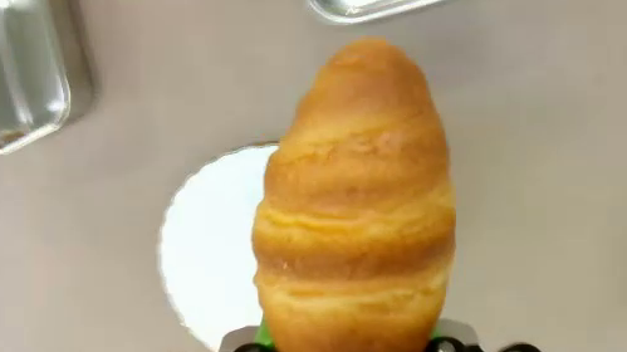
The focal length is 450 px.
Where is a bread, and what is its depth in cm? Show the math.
Pixel: (354, 223)
Opposite edges: (256, 220), (451, 261)
Size in the image = √((451 - 256)² + (261 - 220)²) = 199 px
Real size ≈ 5.1 cm
Distance = focal length × real size / size in the image = 450 × 5.1 / 199 = 11.5 cm
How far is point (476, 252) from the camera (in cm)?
36.0
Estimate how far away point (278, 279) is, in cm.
11.2
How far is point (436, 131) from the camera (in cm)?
11.2
